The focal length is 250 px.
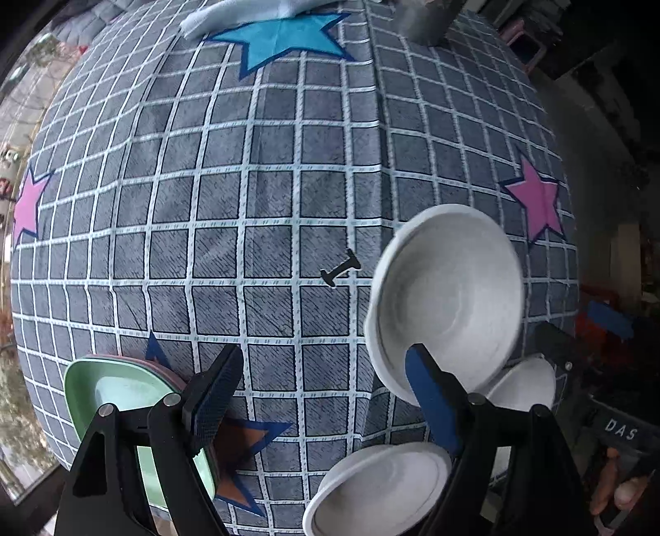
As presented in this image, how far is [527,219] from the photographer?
0.672ft

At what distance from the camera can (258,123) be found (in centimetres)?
16.8

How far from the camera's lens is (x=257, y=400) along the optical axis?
17.2 cm

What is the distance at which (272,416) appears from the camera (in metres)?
0.173

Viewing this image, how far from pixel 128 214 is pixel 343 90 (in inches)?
8.17

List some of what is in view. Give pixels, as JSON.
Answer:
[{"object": "green plate", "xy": [120, 396]}]

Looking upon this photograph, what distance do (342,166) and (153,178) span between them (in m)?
0.150

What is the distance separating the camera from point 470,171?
0.194 metres

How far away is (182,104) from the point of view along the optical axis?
157 mm

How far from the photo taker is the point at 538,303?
0.679 feet

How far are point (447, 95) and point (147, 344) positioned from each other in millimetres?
363

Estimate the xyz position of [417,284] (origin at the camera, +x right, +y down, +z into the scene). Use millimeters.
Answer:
(71, 5, 185)

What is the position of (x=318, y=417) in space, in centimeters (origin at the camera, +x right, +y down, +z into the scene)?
(-0.5, 11.0, 17.8)

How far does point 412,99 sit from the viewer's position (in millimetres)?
186

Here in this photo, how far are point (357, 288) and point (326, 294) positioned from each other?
0.073 ft
